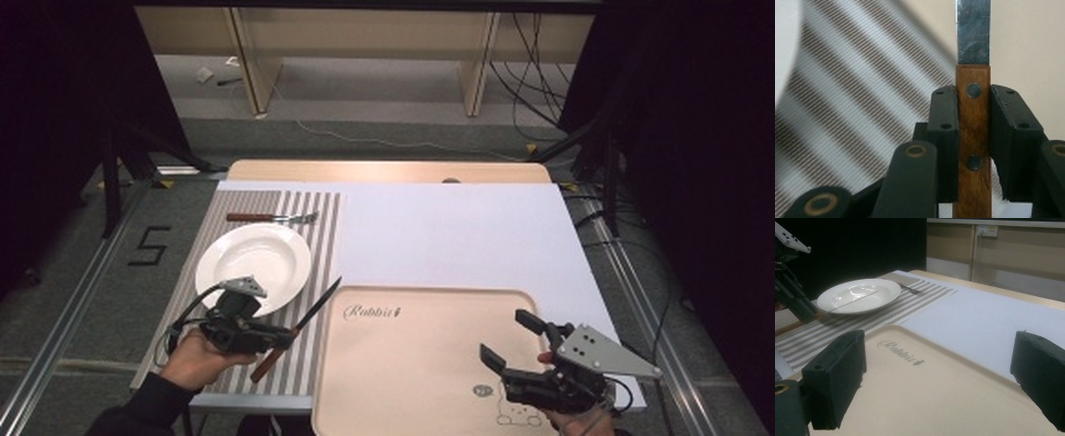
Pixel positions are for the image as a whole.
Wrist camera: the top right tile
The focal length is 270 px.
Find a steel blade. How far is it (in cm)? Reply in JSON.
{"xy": [974, 1], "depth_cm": 9.3}
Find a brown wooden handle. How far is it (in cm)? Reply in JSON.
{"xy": [974, 145], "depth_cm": 9.3}
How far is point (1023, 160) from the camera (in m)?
0.073
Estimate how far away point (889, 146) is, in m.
0.159
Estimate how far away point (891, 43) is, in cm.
17.7
